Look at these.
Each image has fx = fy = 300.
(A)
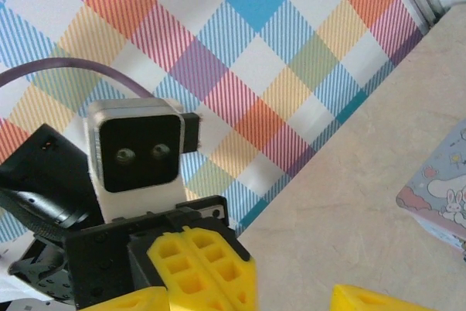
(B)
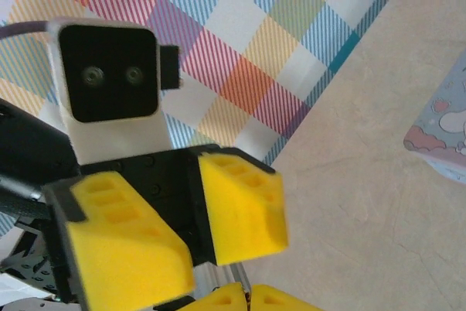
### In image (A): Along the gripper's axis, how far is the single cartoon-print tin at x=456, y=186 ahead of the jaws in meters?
0.208 meters.

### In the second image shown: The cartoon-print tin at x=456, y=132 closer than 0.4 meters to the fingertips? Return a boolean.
True

